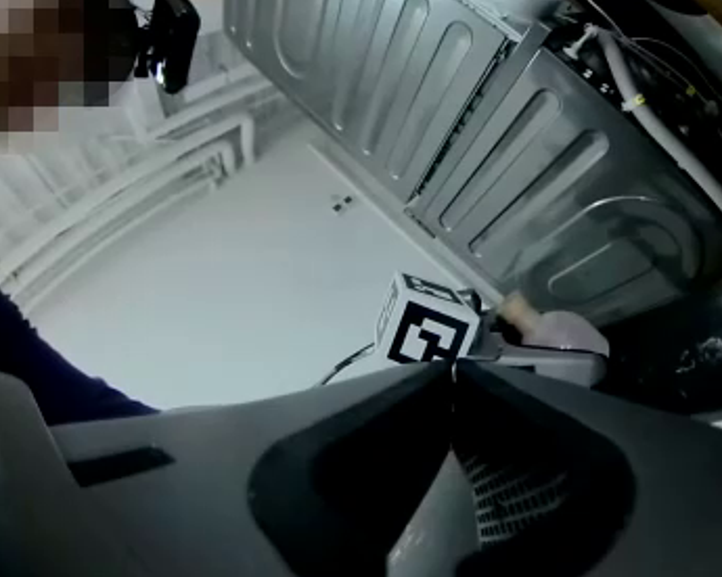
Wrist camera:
### Estimate the distance from the camera to the surface at (367,57). Roughly is fine.
51 cm.

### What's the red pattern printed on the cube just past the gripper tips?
The pattern on the cube is black on white, not red.

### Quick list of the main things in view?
Gripper jaws, marker cube, ribbed metal panels, hose, person's blurred face, dark sleeve

### In terms of distance to the camera, which is greater: the surface at (298,116) or the point seen at (551,333)?
The surface at (298,116).

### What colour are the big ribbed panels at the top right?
Metallic grey

